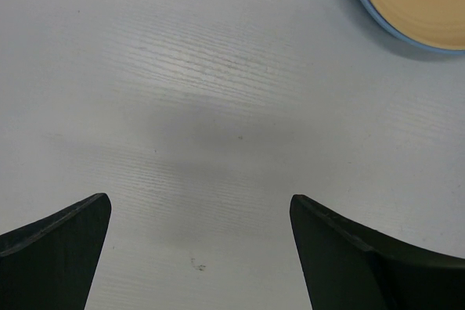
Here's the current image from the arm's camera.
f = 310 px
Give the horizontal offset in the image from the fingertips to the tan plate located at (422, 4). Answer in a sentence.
The lateral offset of the tan plate located at (422, 4) from the gripper fingertips is 17.0 centimetres to the right.
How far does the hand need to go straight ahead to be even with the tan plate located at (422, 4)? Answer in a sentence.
Along the gripper's pointing direction, the tan plate located at (422, 4) lies ahead of the fingertips by 16.8 centimetres.
